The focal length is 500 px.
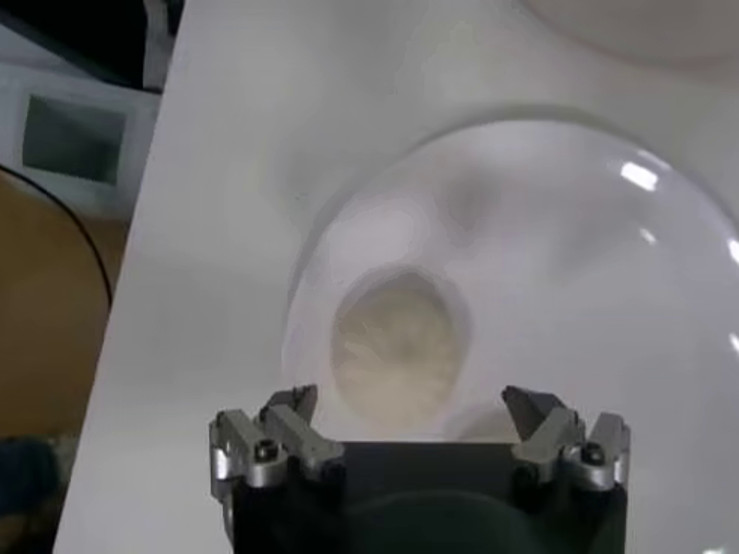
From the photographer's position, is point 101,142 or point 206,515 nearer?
point 206,515

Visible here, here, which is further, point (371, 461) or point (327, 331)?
point (327, 331)

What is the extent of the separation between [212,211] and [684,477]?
355mm

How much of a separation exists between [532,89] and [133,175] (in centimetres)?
74.7

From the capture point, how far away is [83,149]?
88.8 cm

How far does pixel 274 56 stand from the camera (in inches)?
13.56

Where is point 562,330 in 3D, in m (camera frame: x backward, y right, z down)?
(-0.324, 0.127, 0.035)

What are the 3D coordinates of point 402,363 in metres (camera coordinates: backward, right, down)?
(-0.312, 0.021, 0.054)

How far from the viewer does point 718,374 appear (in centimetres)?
31.5

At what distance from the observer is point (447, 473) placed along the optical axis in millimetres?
150

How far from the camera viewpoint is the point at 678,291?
0.321 meters

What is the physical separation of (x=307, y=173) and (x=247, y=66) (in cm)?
8.5

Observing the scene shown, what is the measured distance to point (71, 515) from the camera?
32.1 cm

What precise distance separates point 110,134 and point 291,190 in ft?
2.303

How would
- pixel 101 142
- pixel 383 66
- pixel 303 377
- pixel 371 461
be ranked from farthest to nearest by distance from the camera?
pixel 101 142 → pixel 383 66 → pixel 303 377 → pixel 371 461

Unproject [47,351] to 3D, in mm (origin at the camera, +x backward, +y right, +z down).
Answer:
(-1095, -693, 161)

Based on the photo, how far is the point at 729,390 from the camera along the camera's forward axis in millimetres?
313

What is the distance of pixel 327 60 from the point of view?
344 millimetres

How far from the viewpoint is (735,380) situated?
1.026ft

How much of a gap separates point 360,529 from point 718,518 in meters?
0.303

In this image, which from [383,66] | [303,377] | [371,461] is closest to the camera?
[371,461]

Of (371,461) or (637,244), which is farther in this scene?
(637,244)

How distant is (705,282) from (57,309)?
119.1 centimetres
